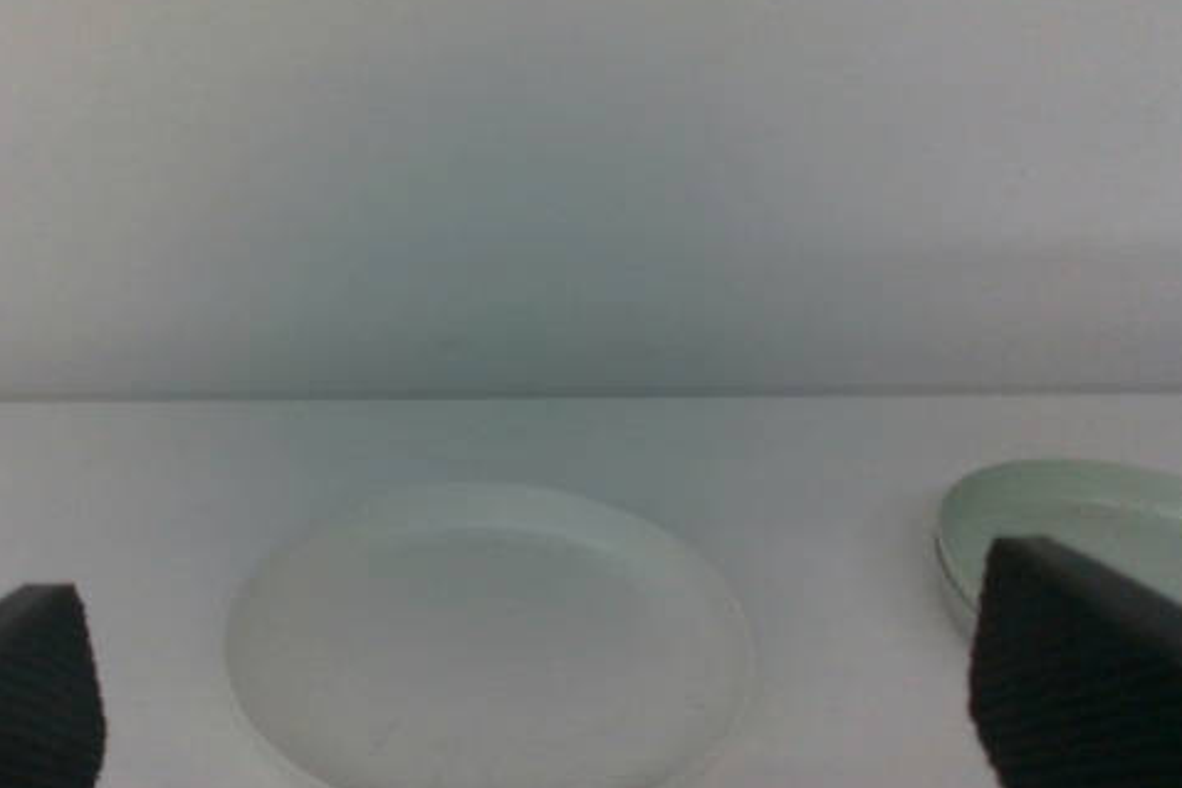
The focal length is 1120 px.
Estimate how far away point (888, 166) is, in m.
0.622
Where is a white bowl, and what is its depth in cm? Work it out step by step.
Pixel: (488, 643)
Edge pixels: (226, 649), (750, 649)
Size in pixels = 750 - 226 = 524 px
True size ≈ 18.6 cm
Distance = focal length · true size / size in pixels = 1120 · 18.6 / 524 = 39.8 cm
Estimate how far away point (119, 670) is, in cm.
39.2
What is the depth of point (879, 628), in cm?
43.0
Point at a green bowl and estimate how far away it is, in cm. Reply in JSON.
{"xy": [1118, 519], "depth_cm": 50.8}
